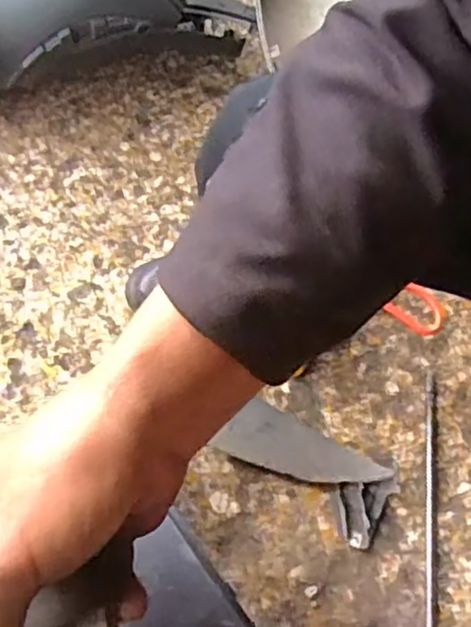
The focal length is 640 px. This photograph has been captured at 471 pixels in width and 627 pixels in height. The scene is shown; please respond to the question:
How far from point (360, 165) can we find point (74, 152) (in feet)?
2.327

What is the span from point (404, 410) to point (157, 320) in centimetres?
59.4

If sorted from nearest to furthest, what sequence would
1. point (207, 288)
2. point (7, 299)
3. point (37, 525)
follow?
point (37, 525) < point (207, 288) < point (7, 299)

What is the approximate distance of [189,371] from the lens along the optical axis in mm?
248

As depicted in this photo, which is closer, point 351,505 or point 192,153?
point 351,505

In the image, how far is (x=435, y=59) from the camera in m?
0.240

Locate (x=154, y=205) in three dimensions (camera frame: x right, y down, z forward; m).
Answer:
(-0.112, -0.151, 0.855)

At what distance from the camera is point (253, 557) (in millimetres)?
729

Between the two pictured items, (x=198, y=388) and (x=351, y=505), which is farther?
(x=351, y=505)

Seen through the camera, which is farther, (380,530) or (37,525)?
(380,530)

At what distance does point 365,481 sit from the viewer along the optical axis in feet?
2.418

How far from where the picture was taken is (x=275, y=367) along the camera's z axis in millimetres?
269

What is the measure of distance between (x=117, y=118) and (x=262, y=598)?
0.640 meters

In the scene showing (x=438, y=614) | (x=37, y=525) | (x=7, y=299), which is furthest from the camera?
(x=7, y=299)

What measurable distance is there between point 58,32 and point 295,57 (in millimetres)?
597

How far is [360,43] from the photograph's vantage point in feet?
0.815

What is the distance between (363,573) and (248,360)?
0.550m

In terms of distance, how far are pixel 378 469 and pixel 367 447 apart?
0.031 meters

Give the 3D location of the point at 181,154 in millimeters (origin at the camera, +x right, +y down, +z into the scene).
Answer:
(-78, -229, 881)

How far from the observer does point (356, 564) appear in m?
0.734

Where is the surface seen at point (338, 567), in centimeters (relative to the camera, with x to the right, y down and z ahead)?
(10.7, 26.5, 73.2)

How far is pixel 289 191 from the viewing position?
24.4cm

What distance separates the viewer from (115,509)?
0.237 metres
